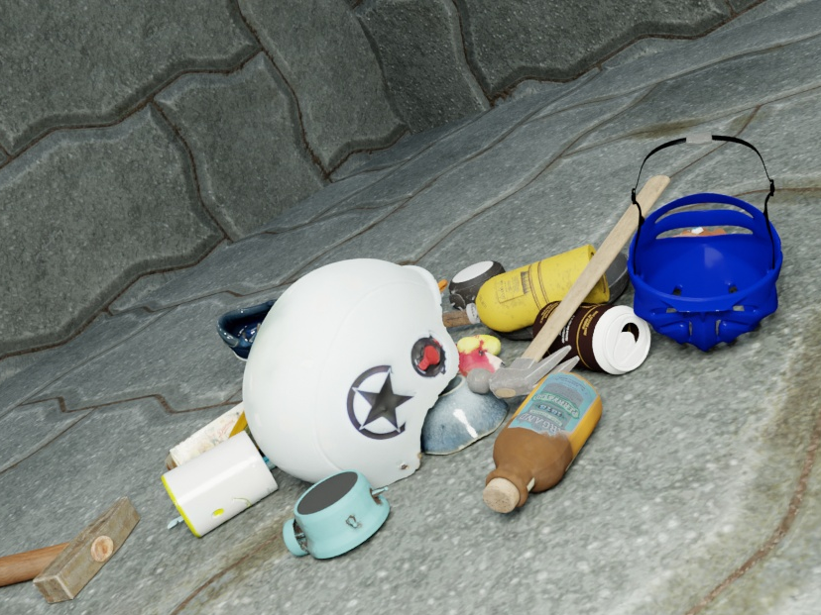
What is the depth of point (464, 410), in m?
0.960
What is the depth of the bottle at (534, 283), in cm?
107.3
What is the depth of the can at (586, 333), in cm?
98.0
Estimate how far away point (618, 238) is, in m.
0.954
